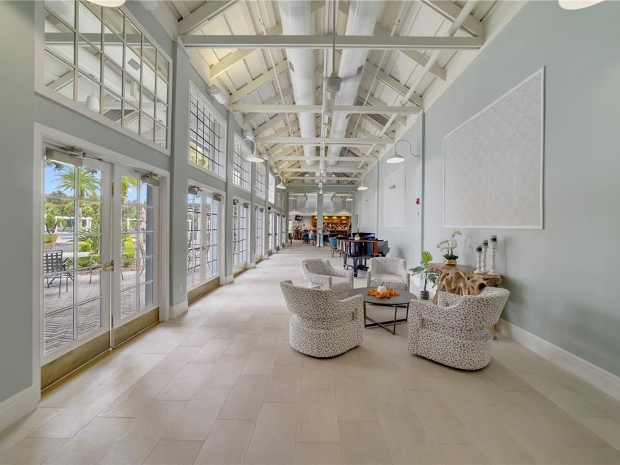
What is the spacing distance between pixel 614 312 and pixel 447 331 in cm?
130

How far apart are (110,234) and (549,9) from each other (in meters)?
5.24

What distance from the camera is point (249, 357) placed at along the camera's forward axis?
2.85m

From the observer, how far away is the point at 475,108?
12.8ft

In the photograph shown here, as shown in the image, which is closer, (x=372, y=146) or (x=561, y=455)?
(x=561, y=455)

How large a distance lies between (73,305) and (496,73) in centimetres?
556

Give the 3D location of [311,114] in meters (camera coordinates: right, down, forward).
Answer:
(0.06, -3.12, 7.01)

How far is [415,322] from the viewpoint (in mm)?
2743

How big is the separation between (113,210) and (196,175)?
1893 millimetres

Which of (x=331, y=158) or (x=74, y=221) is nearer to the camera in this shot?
(x=74, y=221)

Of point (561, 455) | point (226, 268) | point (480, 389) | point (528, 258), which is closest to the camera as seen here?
point (561, 455)

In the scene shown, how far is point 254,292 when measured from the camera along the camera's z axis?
5.59 m

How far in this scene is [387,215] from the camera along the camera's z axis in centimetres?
955

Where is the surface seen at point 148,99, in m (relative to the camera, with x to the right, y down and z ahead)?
(-2.05, -1.70, 3.50)

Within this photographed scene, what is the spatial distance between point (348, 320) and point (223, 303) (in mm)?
2779

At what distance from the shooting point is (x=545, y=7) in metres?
2.68

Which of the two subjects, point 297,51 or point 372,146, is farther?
point 372,146

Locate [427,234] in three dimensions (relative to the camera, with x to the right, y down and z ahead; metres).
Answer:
(2.63, 0.05, 5.76)

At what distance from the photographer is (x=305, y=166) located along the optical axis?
14628mm

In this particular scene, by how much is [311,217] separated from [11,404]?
67.3ft

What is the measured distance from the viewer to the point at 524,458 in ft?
5.04

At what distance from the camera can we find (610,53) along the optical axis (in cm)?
208

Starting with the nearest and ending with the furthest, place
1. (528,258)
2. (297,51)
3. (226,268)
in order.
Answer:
(528,258) → (297,51) → (226,268)
